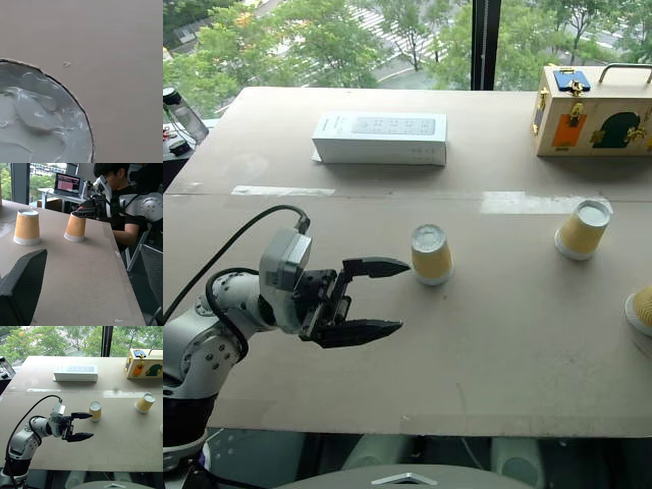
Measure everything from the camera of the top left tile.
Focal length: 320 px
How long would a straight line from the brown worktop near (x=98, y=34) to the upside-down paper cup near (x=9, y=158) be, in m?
Just about 0.165 m.
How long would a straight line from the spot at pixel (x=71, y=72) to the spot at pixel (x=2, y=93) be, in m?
Just about 0.111 m.
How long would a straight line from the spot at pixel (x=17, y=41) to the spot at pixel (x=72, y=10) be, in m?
Just about 0.060 m.
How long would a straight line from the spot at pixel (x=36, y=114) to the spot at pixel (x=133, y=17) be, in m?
Just about 0.187 m.
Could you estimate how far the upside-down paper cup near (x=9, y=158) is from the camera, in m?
Somewhere near 0.104 m.
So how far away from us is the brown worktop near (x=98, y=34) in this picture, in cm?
Roughly 25.2 cm from the viewpoint.
